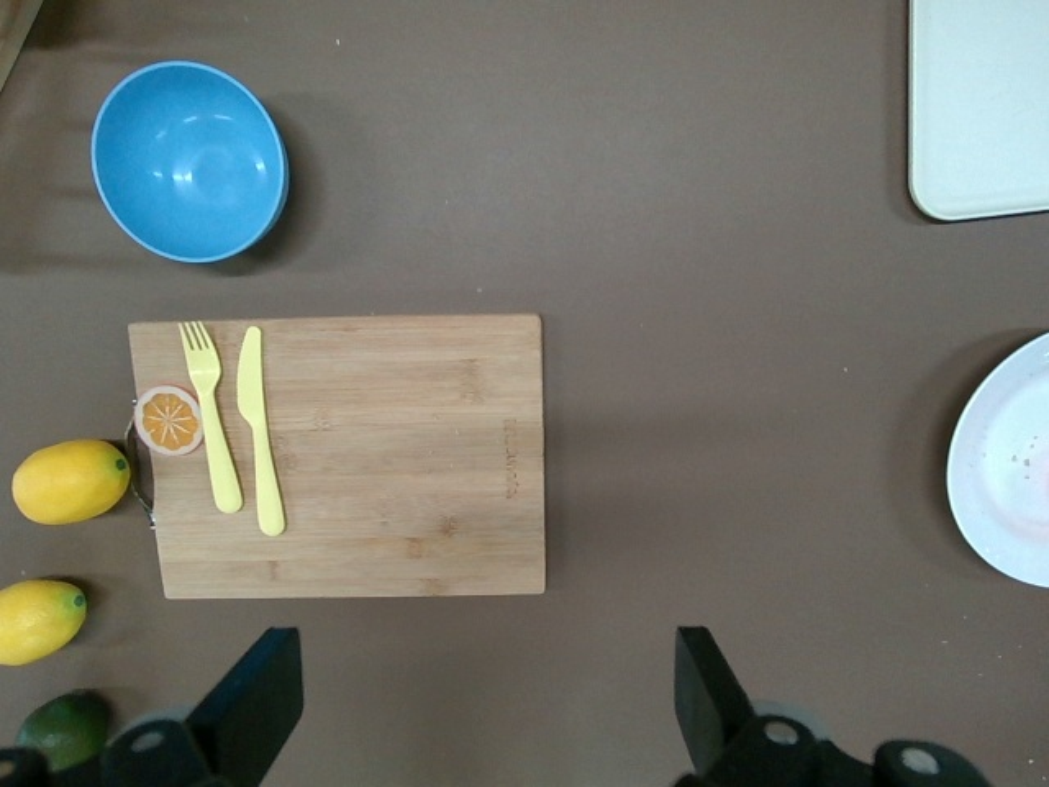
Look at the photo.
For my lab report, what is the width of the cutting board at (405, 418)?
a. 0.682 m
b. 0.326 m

b. 0.326 m

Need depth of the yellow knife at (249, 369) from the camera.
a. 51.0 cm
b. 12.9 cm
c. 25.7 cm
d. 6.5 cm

a. 51.0 cm

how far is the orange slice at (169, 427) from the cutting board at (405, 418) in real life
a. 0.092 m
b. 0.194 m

b. 0.194 m

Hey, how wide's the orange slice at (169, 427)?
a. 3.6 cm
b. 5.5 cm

b. 5.5 cm

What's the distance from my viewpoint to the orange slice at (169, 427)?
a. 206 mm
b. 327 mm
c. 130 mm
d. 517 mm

d. 517 mm

